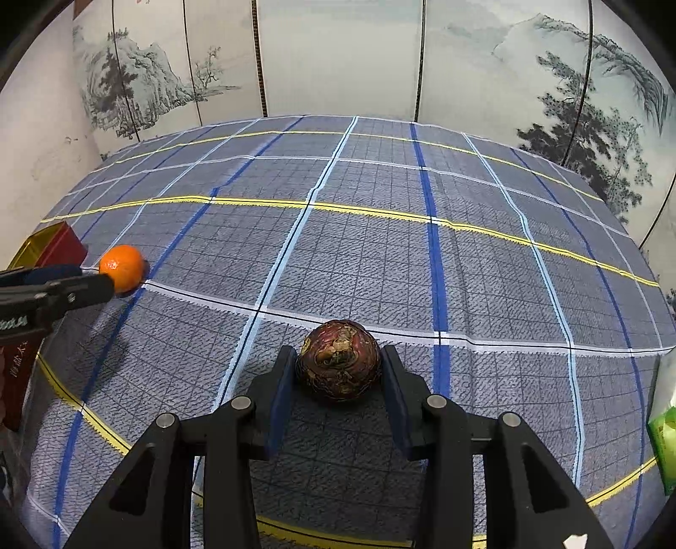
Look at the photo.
Measured across, the dark brown mottled round fruit at (339, 361) comes to 0.03 m.
Depth-wise, of the orange at (123, 264) and the dark brown mottled round fruit at (339, 361), the nearer is the dark brown mottled round fruit.
